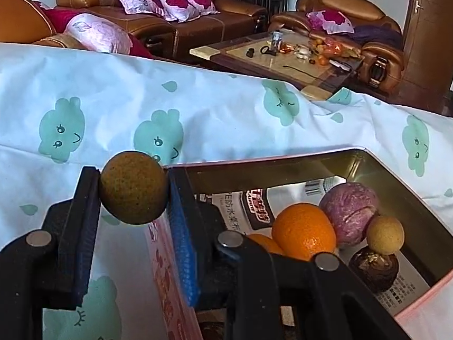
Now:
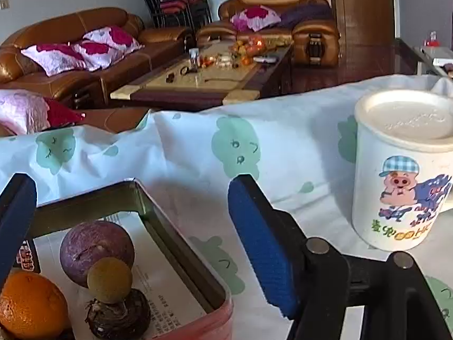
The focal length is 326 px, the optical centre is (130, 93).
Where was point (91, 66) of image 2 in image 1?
[168, 16]
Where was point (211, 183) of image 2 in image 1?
[400, 170]
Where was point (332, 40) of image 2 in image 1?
[396, 69]
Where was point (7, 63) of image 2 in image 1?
out of view
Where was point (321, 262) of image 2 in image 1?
on the gripper
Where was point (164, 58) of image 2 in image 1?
[238, 30]
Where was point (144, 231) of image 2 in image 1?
hidden
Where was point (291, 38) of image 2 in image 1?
[360, 53]
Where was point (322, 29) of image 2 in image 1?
[390, 56]
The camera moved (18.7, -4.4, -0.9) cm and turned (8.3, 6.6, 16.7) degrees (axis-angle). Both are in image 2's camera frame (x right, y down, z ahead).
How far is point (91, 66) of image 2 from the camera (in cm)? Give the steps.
Match in image 1: (168, 16)
Lens distortion: small
Without the rotation = (168, 16) rotated by (-8.3, -6.6, -16.7) degrees = (114, 62)
Shift in x = 114 - 91 = 23 px
Pixels from centre = 114 - 130 = -16 px
Depth = (focal length × move right - pixels from centre × move ahead) / shift = (326 × 18.7 - (-16) × (-0.9)) / 23 = (6096.2 - 14.4) / 23 = 6081.8 / 23 = 264.4 cm
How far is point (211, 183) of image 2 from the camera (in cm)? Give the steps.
Match in image 1: (400, 170)
Lens distortion: too large to triangulate
Depth by eye ≈ 26.8 cm
